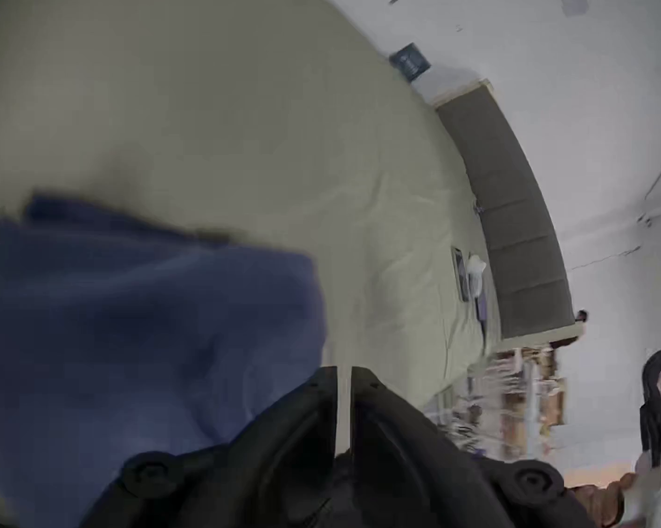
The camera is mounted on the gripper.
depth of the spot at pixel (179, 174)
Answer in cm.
16.4

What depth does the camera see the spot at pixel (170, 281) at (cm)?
14.4

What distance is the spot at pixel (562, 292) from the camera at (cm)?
67.1

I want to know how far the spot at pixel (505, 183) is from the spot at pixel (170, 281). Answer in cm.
108.4

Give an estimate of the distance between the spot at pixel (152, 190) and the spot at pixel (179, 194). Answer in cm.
2.0

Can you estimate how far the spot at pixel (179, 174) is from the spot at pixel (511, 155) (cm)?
112.5

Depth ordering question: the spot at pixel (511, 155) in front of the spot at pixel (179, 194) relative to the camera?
No.

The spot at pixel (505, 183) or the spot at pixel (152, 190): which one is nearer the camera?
spot at pixel (152, 190)

